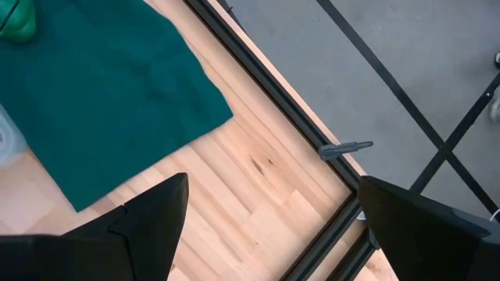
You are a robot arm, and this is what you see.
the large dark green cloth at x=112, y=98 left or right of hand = left
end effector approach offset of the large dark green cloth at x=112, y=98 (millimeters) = 224
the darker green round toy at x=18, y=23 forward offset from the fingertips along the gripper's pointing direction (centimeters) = 21.2
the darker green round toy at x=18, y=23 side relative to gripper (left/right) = left
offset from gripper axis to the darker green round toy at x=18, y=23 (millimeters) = left 264 and up 81
